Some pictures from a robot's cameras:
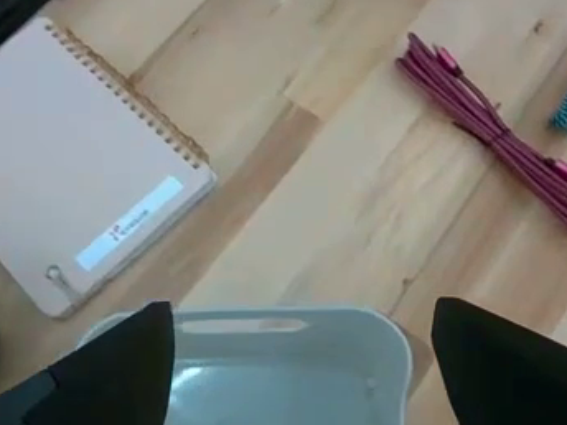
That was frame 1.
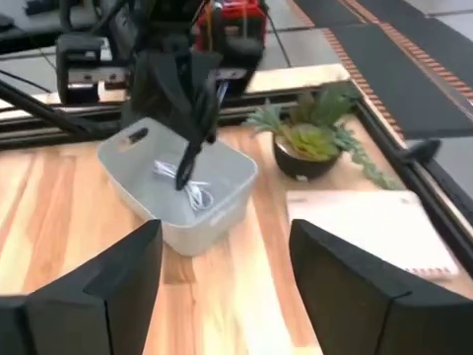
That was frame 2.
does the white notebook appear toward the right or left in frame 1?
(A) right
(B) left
B
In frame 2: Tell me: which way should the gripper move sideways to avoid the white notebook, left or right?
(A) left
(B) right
A
